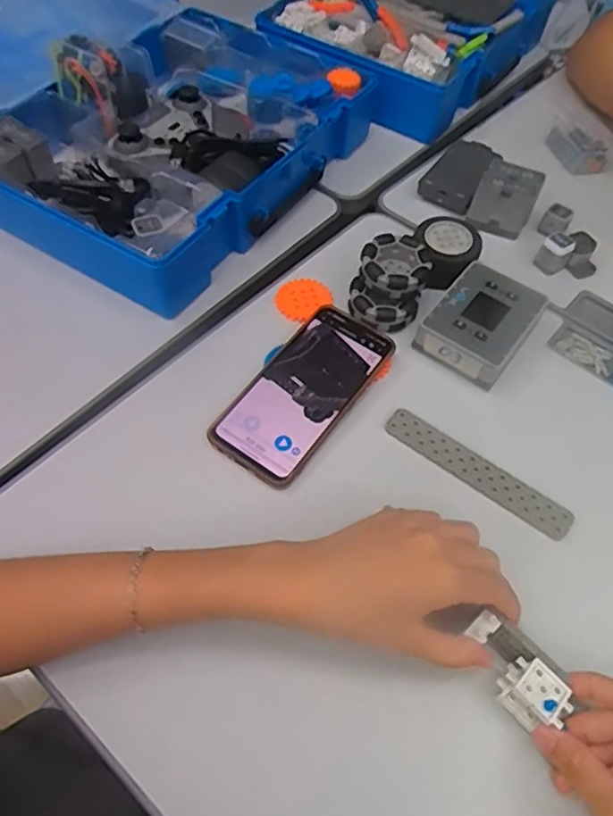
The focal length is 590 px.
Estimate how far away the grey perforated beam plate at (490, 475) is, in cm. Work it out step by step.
Edge pixels: (389, 417), (569, 531)
Real size parallel to the image plane ≈ 16.0 cm
Size in pixels = √((569 − 389)² + (531 − 417)²) = 213 px
Distance = focal length × real size ÷ size in pixels = 590 × 16.0 ÷ 213 = 44.3 cm
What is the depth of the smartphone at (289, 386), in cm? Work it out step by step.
Edge pixels: (359, 322), (242, 467)
Real size parallel to the image plane ≈ 14.7 cm
Size in pixels = √((359 − 242)² + (467 − 322)²) = 186 px
Distance = focal length × real size ÷ size in pixels = 590 × 14.7 ÷ 186 = 46.6 cm
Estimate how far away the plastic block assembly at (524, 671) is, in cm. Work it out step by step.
Edge pixels: (469, 625), (564, 726)
Real size parallel to the image plane ≈ 8.2 cm
Size in pixels = √((564 − 469)² + (726 − 625)²) = 139 px
Distance = focal length × real size ÷ size in pixels = 590 × 8.2 ÷ 139 = 34.8 cm
